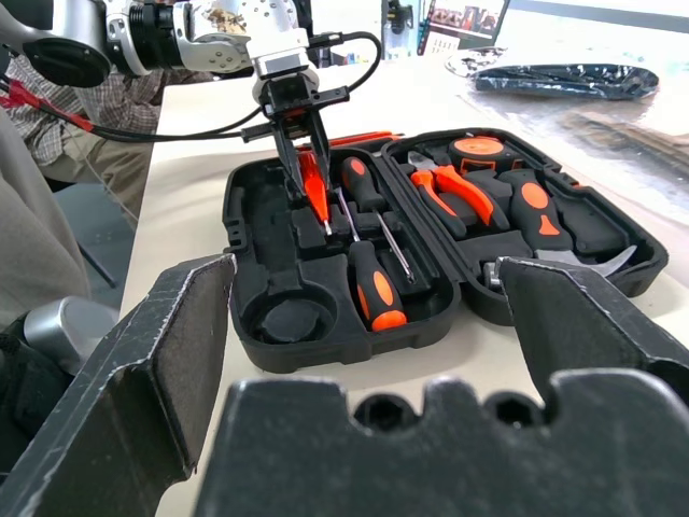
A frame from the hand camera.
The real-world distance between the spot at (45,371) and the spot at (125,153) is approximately 0.889m.
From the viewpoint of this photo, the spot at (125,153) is 1.124m away.
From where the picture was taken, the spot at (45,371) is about 0.378m away.
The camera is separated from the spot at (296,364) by 0.238m.
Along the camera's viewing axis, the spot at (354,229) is 0.330m out.
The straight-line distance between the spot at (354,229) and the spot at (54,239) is 0.713m.
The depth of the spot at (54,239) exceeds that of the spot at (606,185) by 0.391m.
